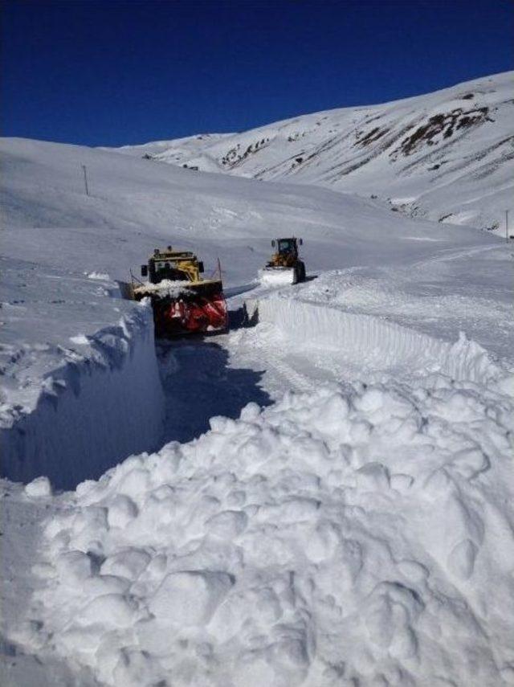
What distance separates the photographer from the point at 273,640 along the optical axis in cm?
274

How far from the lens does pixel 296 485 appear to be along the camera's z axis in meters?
3.52

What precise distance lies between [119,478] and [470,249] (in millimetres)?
29701

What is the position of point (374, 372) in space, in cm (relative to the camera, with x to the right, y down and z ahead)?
(208, 51, 1062)

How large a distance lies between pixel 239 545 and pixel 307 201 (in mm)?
47452

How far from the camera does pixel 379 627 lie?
277cm

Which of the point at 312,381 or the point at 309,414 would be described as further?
the point at 312,381

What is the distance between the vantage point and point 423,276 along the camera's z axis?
1972 centimetres

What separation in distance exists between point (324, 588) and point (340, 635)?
8.9 inches

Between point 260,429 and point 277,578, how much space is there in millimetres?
1236

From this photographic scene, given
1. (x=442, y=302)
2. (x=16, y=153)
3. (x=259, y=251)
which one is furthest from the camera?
(x=16, y=153)

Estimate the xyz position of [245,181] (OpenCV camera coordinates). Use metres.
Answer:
(-1.12, -15.67, 58.09)

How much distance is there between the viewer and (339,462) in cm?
362

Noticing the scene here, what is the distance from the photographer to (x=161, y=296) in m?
14.7

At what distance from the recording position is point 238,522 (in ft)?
10.9

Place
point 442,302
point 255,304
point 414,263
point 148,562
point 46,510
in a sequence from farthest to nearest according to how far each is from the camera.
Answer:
point 414,263 > point 255,304 > point 442,302 > point 46,510 > point 148,562

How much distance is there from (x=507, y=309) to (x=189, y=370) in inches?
261

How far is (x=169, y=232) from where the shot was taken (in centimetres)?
3641

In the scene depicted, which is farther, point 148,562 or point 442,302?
point 442,302

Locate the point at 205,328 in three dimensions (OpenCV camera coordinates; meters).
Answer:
(-1.28, -0.38, 14.84)

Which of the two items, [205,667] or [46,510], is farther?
[46,510]

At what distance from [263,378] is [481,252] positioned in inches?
760

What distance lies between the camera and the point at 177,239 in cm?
3472
